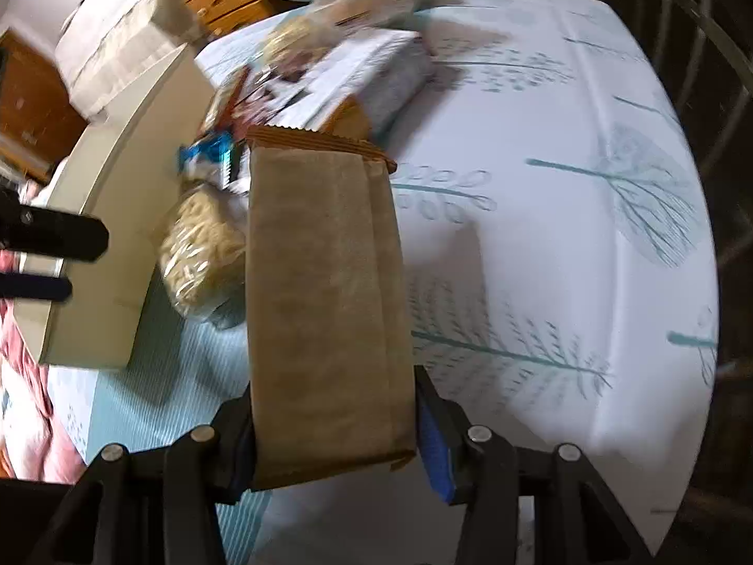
<question>Jaw opening for the brown paper packet located at 325,286? In cm, please.</question>
<answer>5.5</answer>
<question>So how far away from us is the brown paper packet located at 325,286 in this picture? In cm, please.</question>
<answer>10.5</answer>
